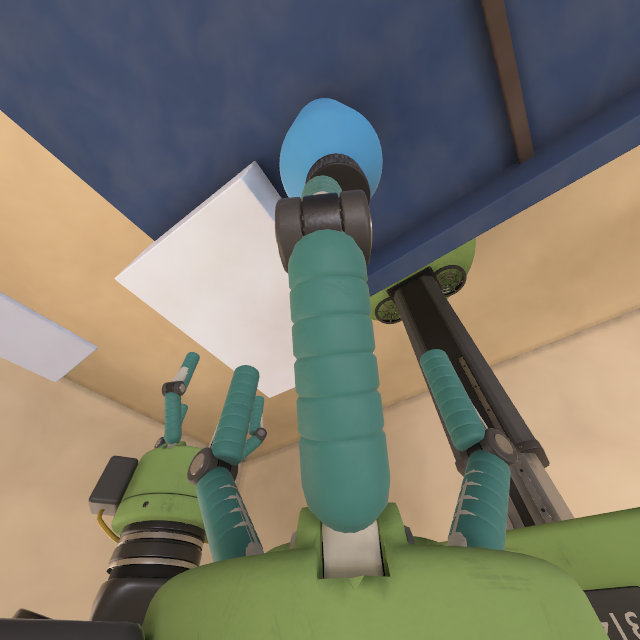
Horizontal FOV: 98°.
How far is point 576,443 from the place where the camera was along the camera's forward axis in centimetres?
125.0

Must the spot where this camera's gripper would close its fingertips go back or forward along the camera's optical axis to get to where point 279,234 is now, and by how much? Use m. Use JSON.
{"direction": "back", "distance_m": 0.086}

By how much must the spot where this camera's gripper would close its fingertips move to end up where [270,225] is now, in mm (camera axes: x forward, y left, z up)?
(150, 57, 97)

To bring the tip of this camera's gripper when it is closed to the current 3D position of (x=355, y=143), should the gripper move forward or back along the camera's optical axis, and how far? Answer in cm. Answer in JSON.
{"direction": "forward", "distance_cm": 2.3}

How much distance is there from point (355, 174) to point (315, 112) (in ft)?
0.21

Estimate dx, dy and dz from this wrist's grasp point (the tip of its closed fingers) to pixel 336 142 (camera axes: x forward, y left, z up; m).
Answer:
(0.019, -0.002, 0.098)

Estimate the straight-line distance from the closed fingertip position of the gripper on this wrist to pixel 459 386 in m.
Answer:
0.06

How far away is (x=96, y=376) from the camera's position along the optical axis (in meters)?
1.70

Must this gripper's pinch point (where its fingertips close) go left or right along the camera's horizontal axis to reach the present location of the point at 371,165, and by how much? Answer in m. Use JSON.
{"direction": "right", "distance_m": 0.024}

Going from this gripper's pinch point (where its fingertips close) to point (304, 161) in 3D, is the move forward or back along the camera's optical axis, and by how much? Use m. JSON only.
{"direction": "forward", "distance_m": 0.026}

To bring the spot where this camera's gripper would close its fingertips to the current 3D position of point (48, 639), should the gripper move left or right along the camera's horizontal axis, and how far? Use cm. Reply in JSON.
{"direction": "left", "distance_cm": 3.9}

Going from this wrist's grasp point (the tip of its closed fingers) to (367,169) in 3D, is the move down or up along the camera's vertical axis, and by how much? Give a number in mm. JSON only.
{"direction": "up", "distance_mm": 90}

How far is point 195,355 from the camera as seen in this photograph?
0.975 ft

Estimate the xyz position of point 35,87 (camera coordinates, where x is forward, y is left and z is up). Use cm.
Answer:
(27.2, 27.8, 22.7)

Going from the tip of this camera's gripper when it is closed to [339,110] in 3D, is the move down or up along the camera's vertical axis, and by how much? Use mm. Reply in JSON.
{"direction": "up", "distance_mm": 121}

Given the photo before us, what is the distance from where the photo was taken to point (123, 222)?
1.10 meters

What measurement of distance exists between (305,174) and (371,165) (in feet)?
0.13

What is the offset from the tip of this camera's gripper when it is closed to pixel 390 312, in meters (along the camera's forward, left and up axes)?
(0.980, -0.275, 0.031)

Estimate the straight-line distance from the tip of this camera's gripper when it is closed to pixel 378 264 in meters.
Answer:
0.25

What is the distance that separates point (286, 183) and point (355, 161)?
0.183ft
